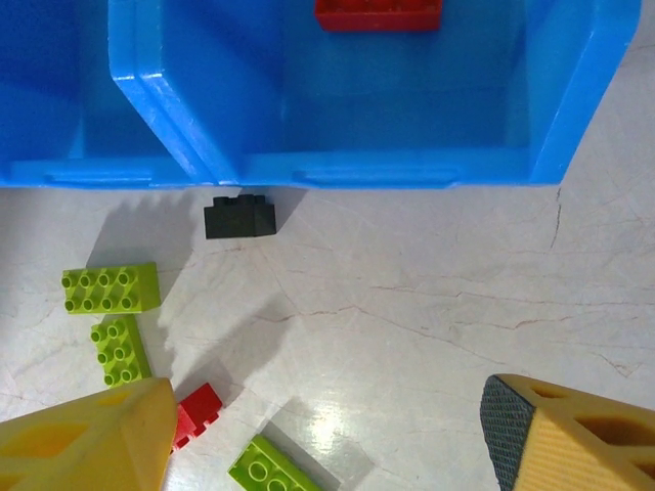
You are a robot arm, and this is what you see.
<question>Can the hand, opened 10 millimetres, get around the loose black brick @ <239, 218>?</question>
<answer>no</answer>
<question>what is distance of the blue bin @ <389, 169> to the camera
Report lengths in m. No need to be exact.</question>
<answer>0.18 metres</answer>
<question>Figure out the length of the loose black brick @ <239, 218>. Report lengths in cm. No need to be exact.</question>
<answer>4 centimetres</answer>
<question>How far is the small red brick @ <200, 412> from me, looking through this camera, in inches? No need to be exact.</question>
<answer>10 inches</answer>
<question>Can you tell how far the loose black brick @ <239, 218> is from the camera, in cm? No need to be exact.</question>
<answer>23 centimetres</answer>
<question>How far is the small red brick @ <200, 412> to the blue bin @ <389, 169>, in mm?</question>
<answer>192 millimetres</answer>
